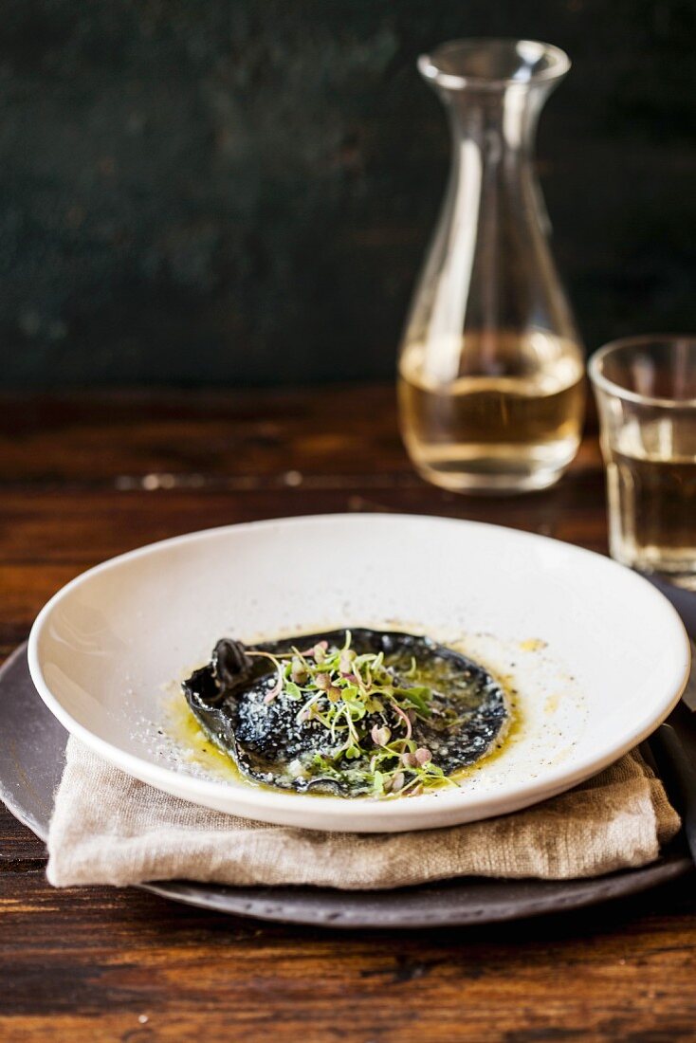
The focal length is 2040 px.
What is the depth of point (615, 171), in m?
1.190
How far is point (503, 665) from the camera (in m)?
0.778
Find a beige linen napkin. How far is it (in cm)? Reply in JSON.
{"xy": [267, 853], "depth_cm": 64.8}
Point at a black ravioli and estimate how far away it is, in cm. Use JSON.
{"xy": [292, 739], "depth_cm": 71.0}
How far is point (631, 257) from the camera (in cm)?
122.3
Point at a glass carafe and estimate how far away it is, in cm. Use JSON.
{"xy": [492, 290], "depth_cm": 98.6}
